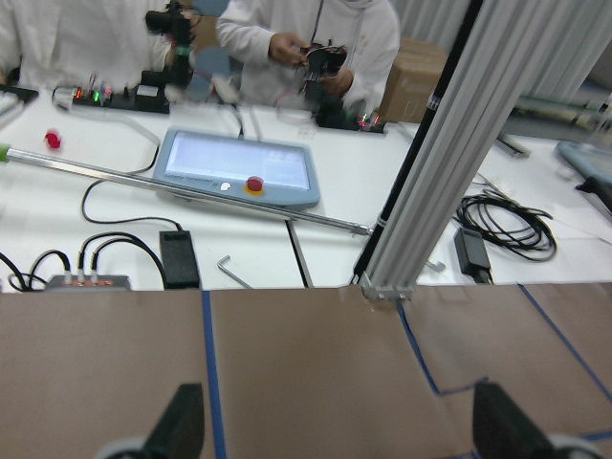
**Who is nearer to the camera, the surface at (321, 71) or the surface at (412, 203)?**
the surface at (412, 203)

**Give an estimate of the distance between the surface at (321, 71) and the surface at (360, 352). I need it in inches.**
31.3 inches

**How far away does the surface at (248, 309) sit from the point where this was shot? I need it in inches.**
20.8 inches

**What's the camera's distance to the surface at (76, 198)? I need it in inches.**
27.8 inches

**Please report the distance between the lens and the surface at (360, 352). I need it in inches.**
20.5 inches

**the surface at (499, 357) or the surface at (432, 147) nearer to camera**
the surface at (432, 147)

